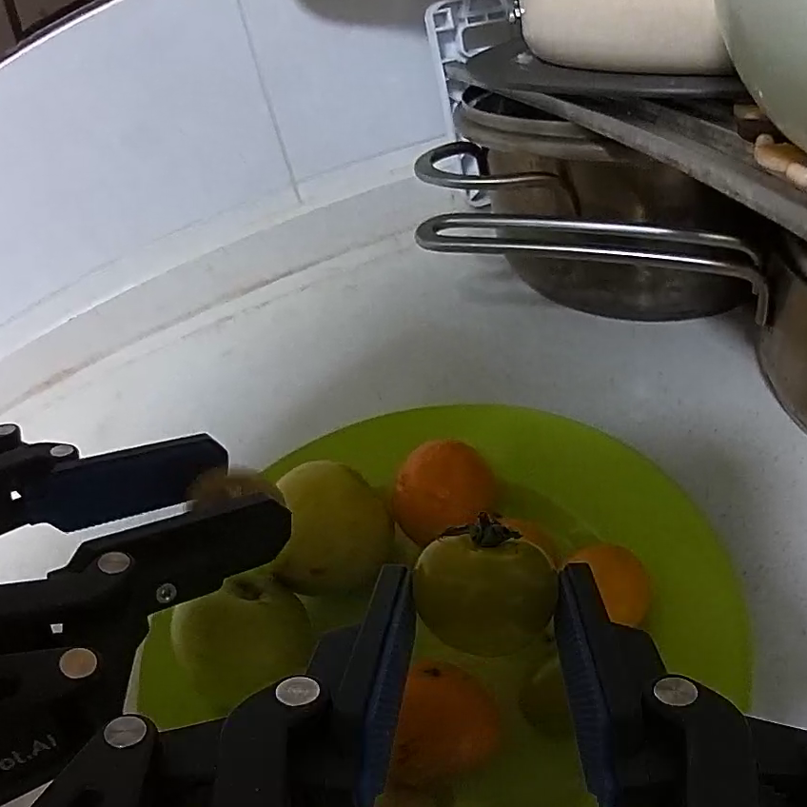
Estimate the width of the green tomato at (x=483, y=590): is it below 0.043 metres?
yes
Benchmarked against the green tomato at (x=483, y=590), is the orange at (x=446, y=482) farther or closer from the viewer's standpoint?
farther
